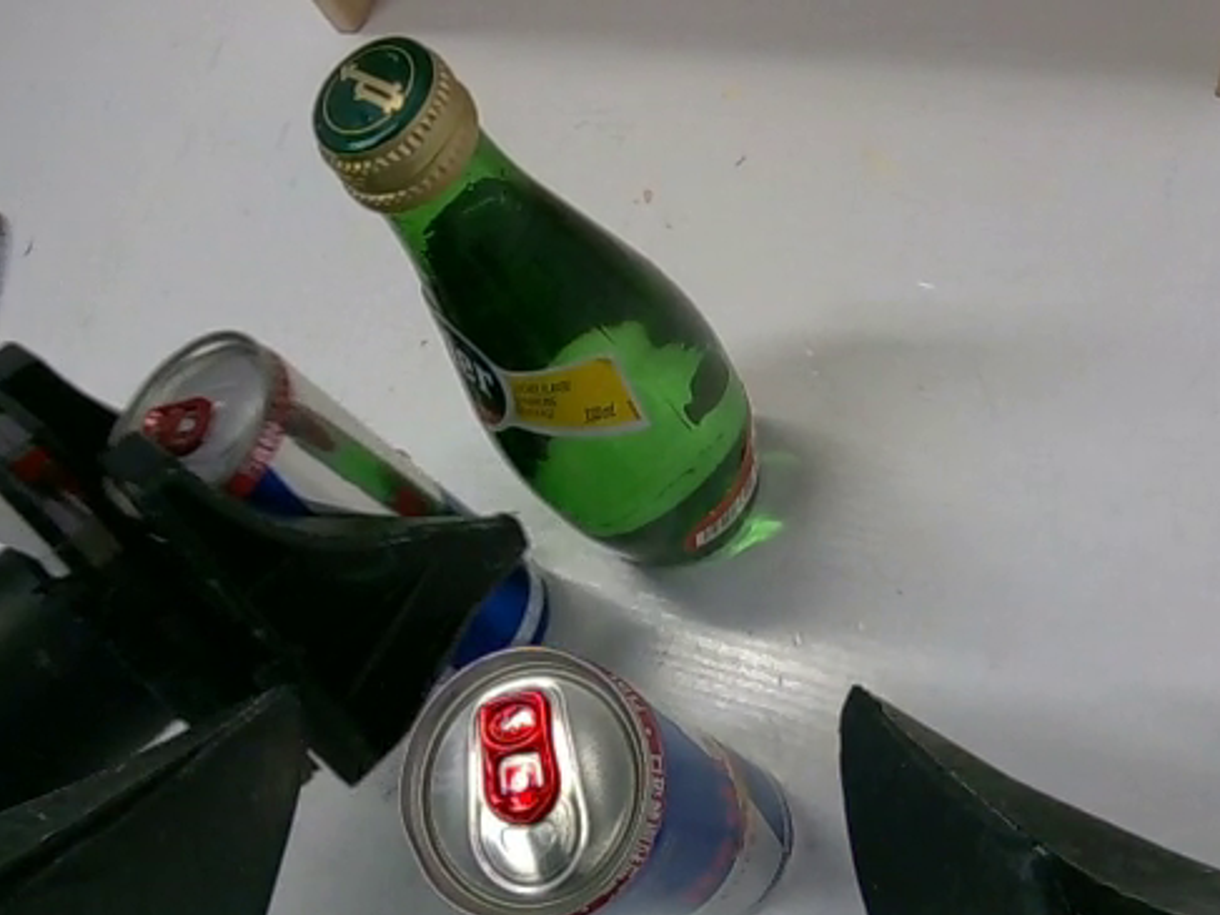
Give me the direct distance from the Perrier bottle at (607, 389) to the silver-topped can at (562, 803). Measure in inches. about 3.9 inches
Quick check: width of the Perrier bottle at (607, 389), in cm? about 4.6 centimeters
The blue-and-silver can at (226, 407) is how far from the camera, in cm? about 22.2 centimeters
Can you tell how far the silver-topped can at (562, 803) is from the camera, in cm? about 16.5 centimeters
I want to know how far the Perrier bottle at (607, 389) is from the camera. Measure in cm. about 22.3 centimeters
